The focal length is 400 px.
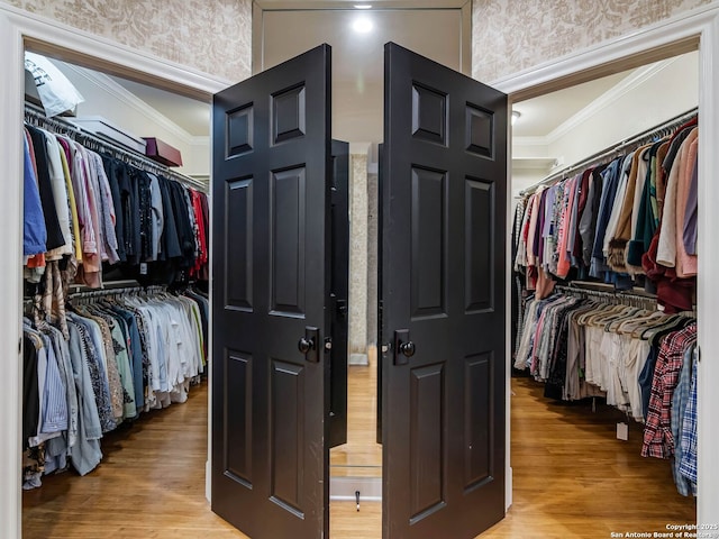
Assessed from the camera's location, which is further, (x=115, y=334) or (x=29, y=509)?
(x=115, y=334)

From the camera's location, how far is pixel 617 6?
5.15ft

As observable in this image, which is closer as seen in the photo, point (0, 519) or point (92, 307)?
point (0, 519)

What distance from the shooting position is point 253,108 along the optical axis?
1.73m

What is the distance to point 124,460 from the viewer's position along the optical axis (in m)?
2.48

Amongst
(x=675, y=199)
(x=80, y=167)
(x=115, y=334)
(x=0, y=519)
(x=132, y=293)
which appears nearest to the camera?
(x=0, y=519)

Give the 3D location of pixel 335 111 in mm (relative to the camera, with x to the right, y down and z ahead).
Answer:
(-121, -790, 2025)

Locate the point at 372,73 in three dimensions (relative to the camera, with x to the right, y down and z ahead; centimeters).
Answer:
(6, -98, 202)

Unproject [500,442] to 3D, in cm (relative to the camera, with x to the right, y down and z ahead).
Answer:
(65, 80, 188)

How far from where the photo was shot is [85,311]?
2529mm

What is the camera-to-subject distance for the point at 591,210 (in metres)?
2.56

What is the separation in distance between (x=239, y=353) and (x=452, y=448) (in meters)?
1.00

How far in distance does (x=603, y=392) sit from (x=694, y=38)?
255 centimetres

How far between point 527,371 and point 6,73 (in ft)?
15.2

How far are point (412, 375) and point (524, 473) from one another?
1.35 m

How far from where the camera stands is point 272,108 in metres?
1.66

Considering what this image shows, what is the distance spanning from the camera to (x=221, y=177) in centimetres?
190

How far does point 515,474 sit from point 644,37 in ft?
7.28

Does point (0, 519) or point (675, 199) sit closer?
point (0, 519)

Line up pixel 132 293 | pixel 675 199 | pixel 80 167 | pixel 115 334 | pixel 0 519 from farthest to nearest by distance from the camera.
pixel 132 293, pixel 115 334, pixel 80 167, pixel 675 199, pixel 0 519

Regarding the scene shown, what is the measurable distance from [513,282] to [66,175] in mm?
3894

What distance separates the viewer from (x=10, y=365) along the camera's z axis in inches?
57.7

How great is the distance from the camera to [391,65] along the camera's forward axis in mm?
1481
